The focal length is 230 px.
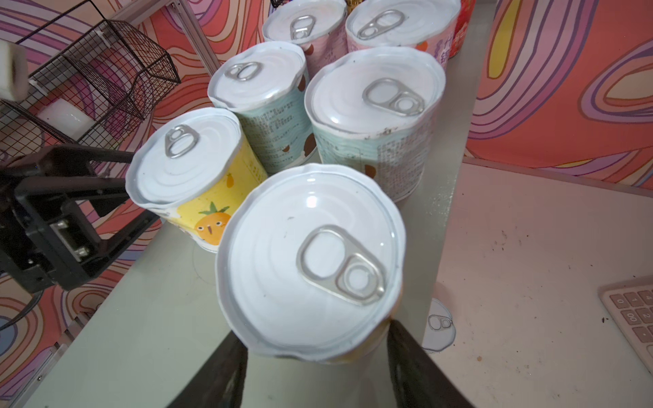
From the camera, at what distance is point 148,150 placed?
0.151m

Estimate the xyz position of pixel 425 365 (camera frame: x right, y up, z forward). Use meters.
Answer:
(0.034, -0.045, 0.068)

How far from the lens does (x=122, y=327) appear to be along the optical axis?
0.159 meters

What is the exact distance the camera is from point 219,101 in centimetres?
15.6

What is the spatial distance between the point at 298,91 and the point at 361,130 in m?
0.066

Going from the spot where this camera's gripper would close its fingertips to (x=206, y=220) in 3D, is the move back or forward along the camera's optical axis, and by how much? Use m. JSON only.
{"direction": "forward", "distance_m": 0.041}

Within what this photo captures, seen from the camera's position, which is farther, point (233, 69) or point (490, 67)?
point (490, 67)

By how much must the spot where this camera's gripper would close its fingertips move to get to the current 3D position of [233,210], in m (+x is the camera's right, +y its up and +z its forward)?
(-0.048, 0.046, 0.046)

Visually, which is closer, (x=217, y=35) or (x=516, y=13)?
(x=516, y=13)

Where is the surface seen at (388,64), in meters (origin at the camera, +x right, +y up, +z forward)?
(0.044, 0.077, 0.134)

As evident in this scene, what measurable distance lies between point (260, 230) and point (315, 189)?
28mm

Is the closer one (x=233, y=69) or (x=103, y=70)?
(x=233, y=69)

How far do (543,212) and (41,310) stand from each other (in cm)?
114.0

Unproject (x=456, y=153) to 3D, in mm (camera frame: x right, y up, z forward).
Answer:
(103, 34, 164)

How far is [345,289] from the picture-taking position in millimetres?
75

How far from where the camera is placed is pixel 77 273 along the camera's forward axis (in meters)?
0.148

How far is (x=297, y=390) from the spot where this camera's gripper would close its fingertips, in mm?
47

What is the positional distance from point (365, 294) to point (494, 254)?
1.654ft

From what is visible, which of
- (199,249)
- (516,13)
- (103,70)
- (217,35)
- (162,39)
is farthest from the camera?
(217,35)

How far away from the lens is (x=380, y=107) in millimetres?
118

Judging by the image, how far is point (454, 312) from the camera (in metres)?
0.410

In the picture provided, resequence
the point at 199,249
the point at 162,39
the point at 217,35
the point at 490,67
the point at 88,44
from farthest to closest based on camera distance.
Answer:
1. the point at 217,35
2. the point at 162,39
3. the point at 88,44
4. the point at 490,67
5. the point at 199,249

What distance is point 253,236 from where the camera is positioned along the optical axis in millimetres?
94

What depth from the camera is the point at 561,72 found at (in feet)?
1.279

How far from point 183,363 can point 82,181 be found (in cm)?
12.3

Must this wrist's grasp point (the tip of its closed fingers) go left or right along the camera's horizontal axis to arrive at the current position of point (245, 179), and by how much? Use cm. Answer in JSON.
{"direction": "left", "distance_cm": 4.1}
